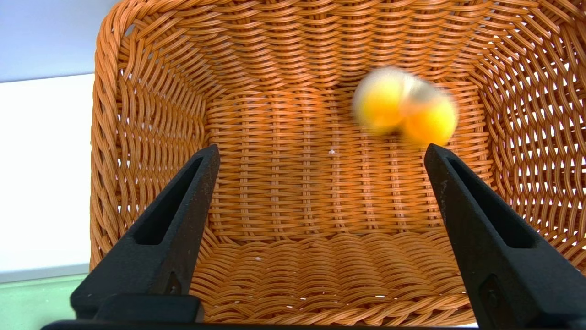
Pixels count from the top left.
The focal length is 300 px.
Operator: I want to know how far pixel 380,71 is from the camera. In centimeters, please.
Robot: 22.6 cm
Operator: Which of these is closer to the viewer: pixel 31,252 or pixel 462,169?
Robot: pixel 462,169
Operator: Where along the depth axis is pixel 72,66, counting from the camera (centimeters)?
Robot: 26.0 cm
Operator: Is distance camera to pixel 321,108 smaller than 56 cm?
Robot: yes
Operator: how far away is pixel 192,130 from pixel 462,169
In centimeters, please.
Robot: 18.6 cm
